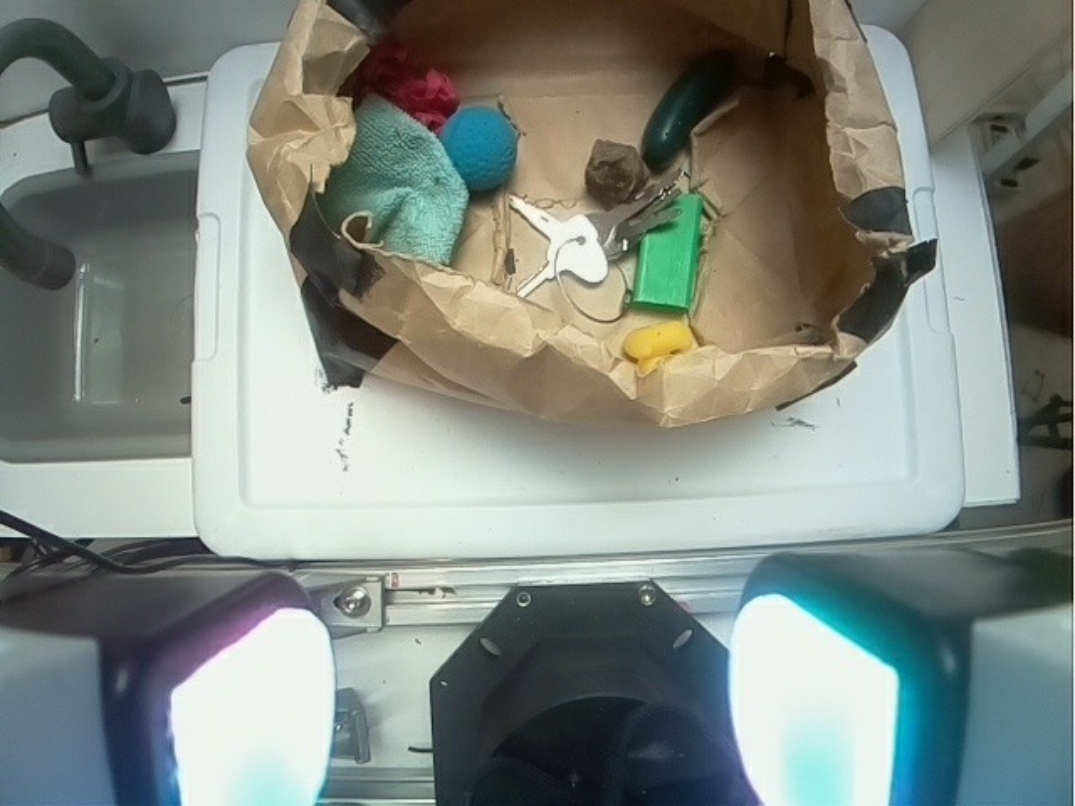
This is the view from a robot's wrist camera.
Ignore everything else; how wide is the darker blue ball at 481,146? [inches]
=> 1.4 inches.
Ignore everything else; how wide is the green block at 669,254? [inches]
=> 1.3 inches.
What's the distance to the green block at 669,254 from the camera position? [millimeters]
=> 284 millimeters.
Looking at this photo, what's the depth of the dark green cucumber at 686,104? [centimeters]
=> 28.1 centimeters.
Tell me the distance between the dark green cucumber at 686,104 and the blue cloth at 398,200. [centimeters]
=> 15.7 centimeters.
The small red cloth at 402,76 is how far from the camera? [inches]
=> 10.7 inches.
